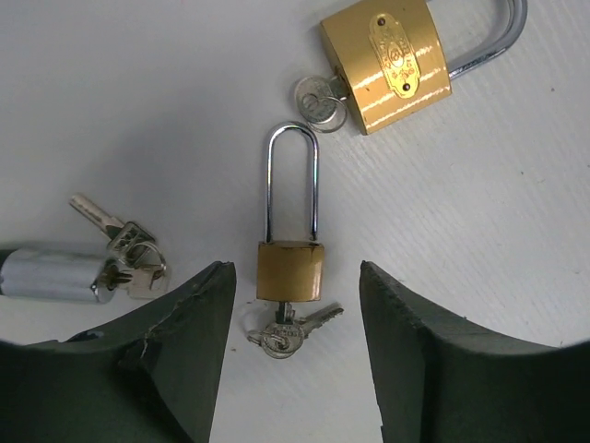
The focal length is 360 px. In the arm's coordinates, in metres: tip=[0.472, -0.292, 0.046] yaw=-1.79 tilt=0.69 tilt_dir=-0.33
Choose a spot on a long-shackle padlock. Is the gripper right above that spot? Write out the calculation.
Long-shackle padlock: pixel (289, 265)
Spot straight below the gripper: (293, 261)
Gap right in the image ~ -0.002 m
Gap up in the image ~ -0.001 m
Image right, in the arm's axes = (cos(yaw), sin(yaw)) = (cos(-1.79), sin(-1.79)) = (-0.217, -0.976)
Image up, in the arm's axes = (-sin(yaw), cos(yaw)) = (0.976, -0.217)
Move = gap right * image right + gap up * image up = -0.002 * (-0.217, -0.976) + (-0.001) * (0.976, -0.217) = (-0.001, 0.002) m
Target = tip + move = (0.472, -0.292) + (-0.001, 0.002) = (0.471, -0.290) m
Length of the move = sqrt((-0.001)**2 + 0.002**2) = 0.002 m
Lined up (within 0.02 m)? 0.002 < 0.02, so yes
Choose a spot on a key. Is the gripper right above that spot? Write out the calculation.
Key: pixel (127, 234)
Spot straight below the gripper: (293, 261)
Gap right in the image ~ -0.074 m
Gap up in the image ~ 0.011 m
Image right, in the arm's axes = (cos(yaw), sin(yaw)) = (cos(-1.79), sin(-1.79)) = (-0.217, -0.976)
Image up, in the arm's axes = (-sin(yaw), cos(yaw)) = (0.976, -0.217)
Move = gap right * image right + gap up * image up = -0.074 * (-0.217, -0.976) + 0.011 * (0.976, -0.217) = (0.027, 0.070) m
Target = tip + move = (0.472, -0.292) + (0.027, 0.070) = (0.499, -0.222) m
Length of the move = sqrt(0.027**2 + 0.070**2) = 0.075 m
Lined up (within 0.02 m)? 0.075 >= 0.02, so no
